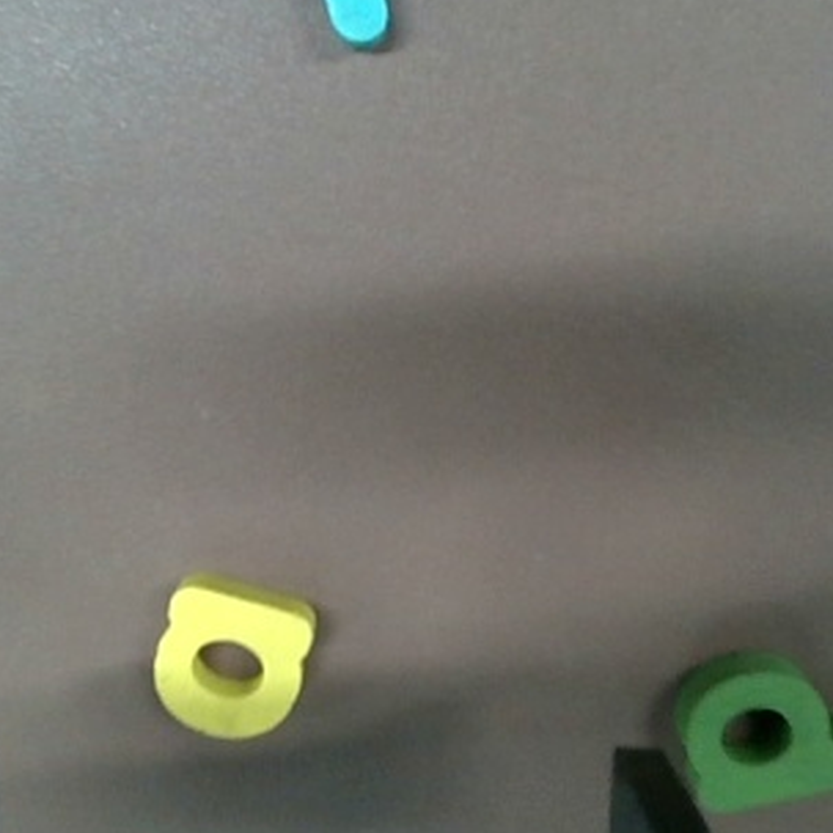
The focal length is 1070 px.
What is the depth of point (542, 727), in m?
0.184
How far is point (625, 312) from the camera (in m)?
0.170
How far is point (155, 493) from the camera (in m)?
0.178
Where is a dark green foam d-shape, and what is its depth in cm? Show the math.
Location: (798, 751)
Edges: (764, 652), (797, 797)
Apparent size = sqrt((797 - 764)**2 + (797 - 652)**2) = 149 px
Physical size ~ 2.5 cm
Depth = focal length * physical size / apparent size = 1070 * 2.5 / 149 = 18.0 cm
